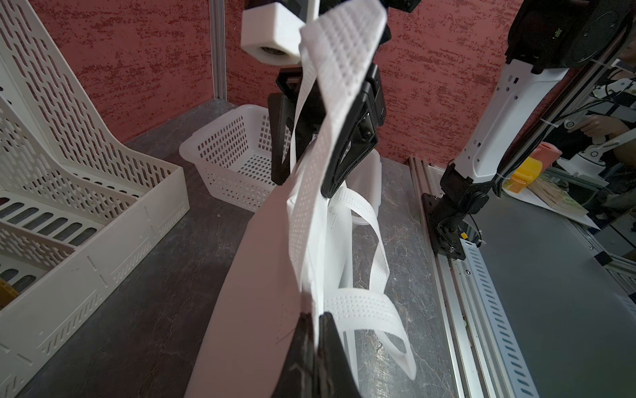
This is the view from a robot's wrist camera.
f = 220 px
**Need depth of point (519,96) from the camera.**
33.4cm

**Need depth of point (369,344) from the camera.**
32.1cm

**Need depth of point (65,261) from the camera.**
22.2cm

